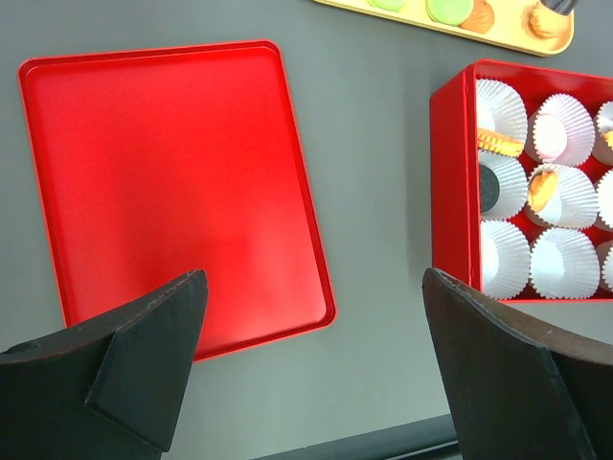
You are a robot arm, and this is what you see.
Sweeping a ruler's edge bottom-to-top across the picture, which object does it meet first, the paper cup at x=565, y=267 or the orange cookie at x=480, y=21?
the paper cup
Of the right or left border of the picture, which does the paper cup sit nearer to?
right
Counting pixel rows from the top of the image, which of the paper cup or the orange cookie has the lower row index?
the orange cookie
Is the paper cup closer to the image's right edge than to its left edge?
yes
